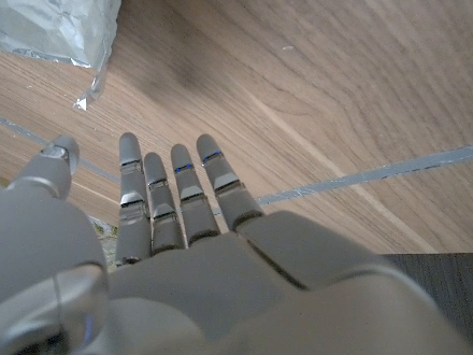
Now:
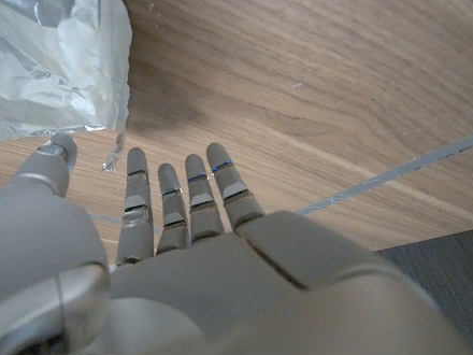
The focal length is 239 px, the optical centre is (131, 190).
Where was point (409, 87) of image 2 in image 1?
[396, 81]
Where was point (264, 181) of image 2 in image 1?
[239, 155]
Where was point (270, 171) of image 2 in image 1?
[245, 146]
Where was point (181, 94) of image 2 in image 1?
[167, 27]
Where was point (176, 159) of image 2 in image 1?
[155, 108]
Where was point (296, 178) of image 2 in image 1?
[269, 159]
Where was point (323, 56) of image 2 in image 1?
[320, 17]
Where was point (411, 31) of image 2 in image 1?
[414, 10]
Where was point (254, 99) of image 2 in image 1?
[241, 54]
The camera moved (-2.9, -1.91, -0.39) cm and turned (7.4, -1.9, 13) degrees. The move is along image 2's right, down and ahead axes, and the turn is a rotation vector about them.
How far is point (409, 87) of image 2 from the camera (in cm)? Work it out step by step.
Match in image 1: (396, 81)
Lens distortion: small, but non-square pixels can throw off triangulation
Depth ≈ 16.7 cm
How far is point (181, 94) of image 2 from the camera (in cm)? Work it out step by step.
Match in image 1: (167, 27)
Lens distortion: small, but non-square pixels can throw off triangulation
Depth ≈ 18.6 cm
